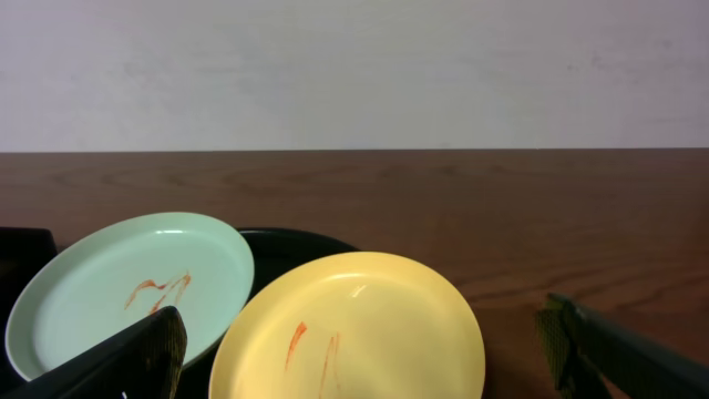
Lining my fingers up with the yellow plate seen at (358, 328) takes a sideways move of 0.5 centimeters right.
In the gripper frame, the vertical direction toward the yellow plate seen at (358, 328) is down.
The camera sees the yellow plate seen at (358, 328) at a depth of 27.4 centimeters.
